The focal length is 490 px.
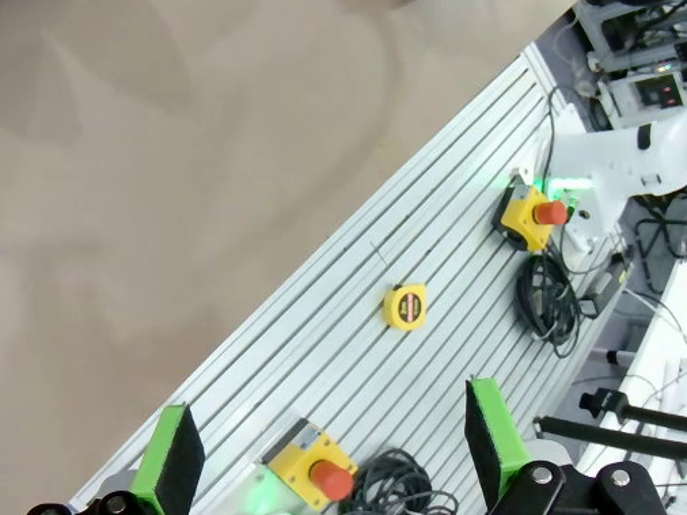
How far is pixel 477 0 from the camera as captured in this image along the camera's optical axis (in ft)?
1.81

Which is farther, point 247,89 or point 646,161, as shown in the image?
point 646,161

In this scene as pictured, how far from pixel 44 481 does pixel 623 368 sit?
54.68 inches

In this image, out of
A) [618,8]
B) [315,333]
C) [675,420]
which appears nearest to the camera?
[315,333]

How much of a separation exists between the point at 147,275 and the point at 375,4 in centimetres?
35.1

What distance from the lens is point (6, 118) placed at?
0.30 metres

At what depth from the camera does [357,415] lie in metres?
0.63

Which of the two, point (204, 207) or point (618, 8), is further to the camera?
point (618, 8)

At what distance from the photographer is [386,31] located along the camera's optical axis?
476mm

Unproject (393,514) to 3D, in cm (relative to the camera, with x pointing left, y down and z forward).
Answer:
(-7.2, 36.0, 63.0)

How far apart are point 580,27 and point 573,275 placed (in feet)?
6.81

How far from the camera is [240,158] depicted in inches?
15.69

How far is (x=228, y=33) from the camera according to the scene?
1.275 ft

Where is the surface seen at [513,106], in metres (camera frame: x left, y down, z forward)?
(-0.291, -0.256, 0.782)

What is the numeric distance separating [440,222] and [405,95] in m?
0.25

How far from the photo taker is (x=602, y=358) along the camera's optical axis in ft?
4.19

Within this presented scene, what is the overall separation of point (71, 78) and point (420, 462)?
2.163 feet

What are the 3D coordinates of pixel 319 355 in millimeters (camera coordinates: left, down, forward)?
(29, 120, 598)

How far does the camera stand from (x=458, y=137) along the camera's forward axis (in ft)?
2.34

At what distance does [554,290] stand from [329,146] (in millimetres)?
540

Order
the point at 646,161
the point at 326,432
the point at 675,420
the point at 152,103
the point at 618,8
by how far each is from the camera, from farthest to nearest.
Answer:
the point at 618,8, the point at 675,420, the point at 646,161, the point at 326,432, the point at 152,103

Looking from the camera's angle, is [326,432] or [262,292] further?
[326,432]

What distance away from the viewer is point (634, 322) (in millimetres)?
2434
